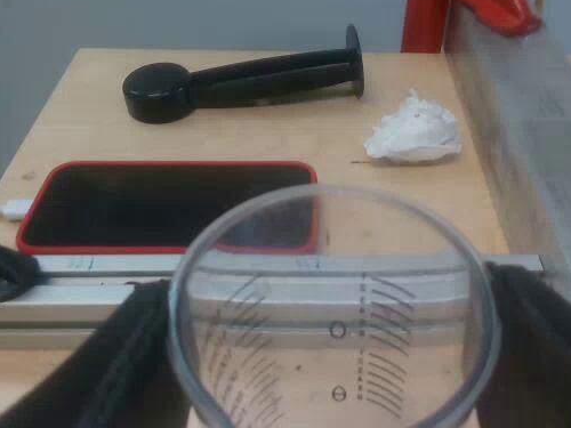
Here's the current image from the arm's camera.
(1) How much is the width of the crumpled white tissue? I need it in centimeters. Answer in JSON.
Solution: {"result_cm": 5}
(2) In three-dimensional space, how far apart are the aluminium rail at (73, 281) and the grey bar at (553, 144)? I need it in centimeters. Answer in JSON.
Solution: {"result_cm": 23}
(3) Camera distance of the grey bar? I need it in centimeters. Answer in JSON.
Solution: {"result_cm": 34}
